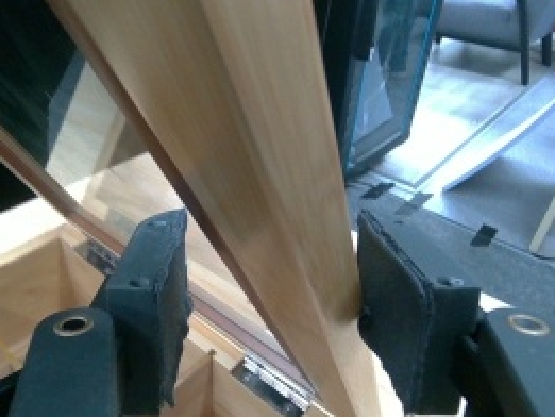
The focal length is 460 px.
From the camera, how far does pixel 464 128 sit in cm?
232.7

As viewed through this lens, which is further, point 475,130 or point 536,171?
point 475,130

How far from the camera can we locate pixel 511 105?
8.546ft

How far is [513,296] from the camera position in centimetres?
140.2

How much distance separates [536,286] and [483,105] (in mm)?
1428

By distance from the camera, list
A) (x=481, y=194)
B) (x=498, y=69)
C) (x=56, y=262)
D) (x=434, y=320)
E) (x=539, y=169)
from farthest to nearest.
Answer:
(x=498, y=69), (x=539, y=169), (x=481, y=194), (x=56, y=262), (x=434, y=320)

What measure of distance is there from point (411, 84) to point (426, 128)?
442 mm

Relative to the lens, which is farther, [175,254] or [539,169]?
[539,169]

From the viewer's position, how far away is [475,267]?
1.505 m

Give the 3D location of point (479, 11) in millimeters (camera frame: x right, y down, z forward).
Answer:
(995, -976, 2406)

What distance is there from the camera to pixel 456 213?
174.2 cm

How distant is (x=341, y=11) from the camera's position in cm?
126.0

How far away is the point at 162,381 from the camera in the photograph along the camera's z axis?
2.97 inches

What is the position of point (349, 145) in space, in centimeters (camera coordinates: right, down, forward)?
(24.6, -21.6, 163.9)

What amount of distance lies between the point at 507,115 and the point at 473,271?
130.3cm

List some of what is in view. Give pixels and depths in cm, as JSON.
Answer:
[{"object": "hinge", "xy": [264, 379], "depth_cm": 21.4}, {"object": "chair", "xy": [519, 18], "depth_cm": 236.7}]

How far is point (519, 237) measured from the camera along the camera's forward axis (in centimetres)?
164.0

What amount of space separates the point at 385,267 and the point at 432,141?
7.355 ft
